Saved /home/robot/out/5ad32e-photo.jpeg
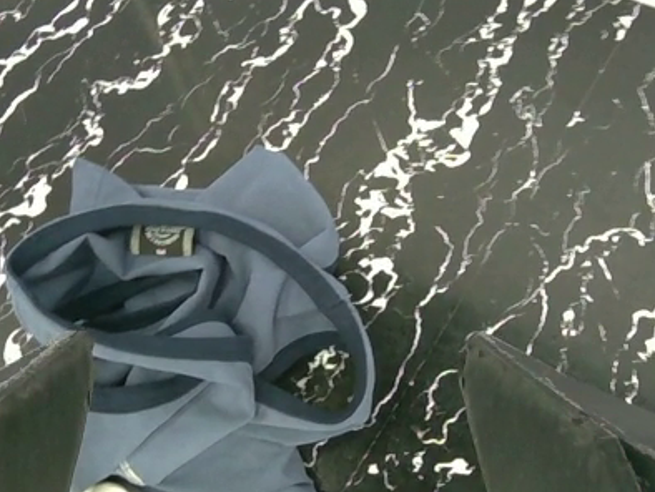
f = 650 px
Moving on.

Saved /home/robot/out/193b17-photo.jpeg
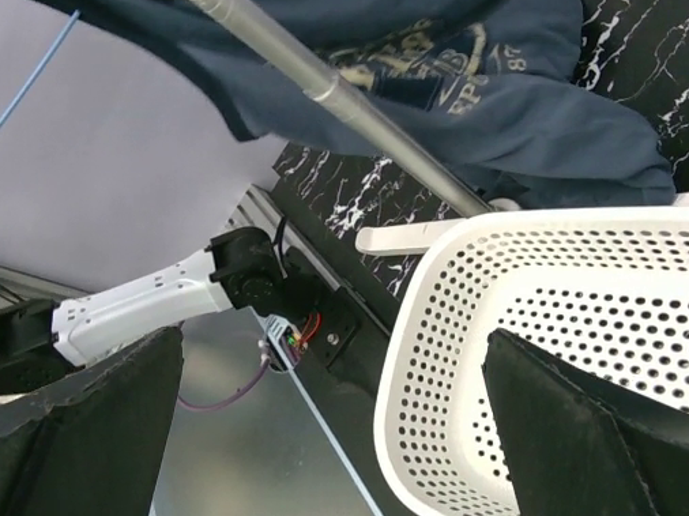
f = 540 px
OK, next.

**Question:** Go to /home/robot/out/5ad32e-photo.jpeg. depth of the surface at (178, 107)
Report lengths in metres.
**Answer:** 0.58m

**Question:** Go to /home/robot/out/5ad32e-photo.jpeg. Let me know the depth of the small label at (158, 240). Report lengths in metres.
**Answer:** 0.42m

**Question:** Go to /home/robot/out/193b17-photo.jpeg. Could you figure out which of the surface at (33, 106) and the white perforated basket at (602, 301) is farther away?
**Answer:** the surface at (33, 106)

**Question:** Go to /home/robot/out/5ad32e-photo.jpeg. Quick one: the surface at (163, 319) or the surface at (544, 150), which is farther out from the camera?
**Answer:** the surface at (544, 150)

